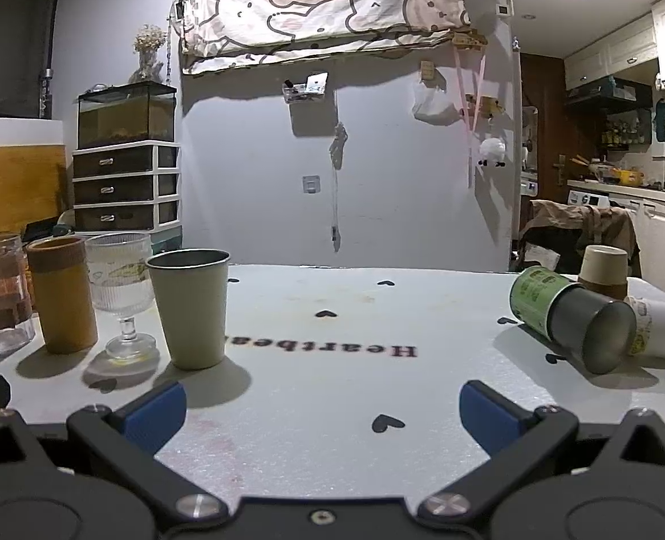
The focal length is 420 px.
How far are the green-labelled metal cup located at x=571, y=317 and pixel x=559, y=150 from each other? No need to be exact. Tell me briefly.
The distance of the green-labelled metal cup located at x=571, y=317 from pixel x=559, y=150 is about 133 inches.
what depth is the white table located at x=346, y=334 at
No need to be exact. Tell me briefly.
The white table located at x=346, y=334 has a depth from the camera of 19 inches.
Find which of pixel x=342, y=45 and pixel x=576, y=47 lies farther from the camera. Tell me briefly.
Of pixel x=342, y=45 and pixel x=576, y=47, the more remote from the camera is pixel x=576, y=47.
